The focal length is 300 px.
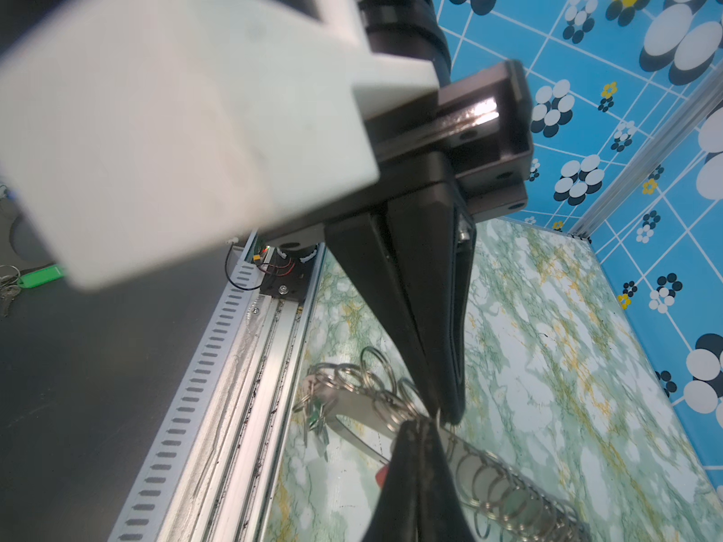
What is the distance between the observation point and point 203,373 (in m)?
0.438

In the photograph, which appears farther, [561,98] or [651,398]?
[561,98]

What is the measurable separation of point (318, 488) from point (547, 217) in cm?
85.0

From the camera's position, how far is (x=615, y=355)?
55.7 cm

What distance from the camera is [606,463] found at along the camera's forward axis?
431 mm

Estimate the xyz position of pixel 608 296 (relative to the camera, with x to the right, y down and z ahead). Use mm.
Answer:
(608, 59, 661)

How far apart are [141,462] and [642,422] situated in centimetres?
74.5

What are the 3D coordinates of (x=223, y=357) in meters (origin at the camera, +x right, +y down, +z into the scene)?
(-0.179, 0.109, 0.452)

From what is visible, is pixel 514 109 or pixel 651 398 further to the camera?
pixel 651 398

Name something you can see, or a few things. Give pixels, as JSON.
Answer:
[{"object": "keyring", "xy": [341, 388]}, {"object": "green-tagged key", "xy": [317, 416]}]

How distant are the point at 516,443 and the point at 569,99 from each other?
0.668 m

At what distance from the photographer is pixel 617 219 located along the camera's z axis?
2.401ft

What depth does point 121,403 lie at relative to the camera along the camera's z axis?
406 millimetres

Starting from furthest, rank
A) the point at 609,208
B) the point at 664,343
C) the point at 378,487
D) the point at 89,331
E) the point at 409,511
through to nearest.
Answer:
the point at 609,208
the point at 664,343
the point at 89,331
the point at 378,487
the point at 409,511

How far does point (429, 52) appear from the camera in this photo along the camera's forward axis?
0.364ft

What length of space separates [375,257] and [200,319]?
44.4 centimetres

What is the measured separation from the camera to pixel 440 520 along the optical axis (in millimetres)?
58

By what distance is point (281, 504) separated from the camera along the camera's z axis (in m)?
0.367
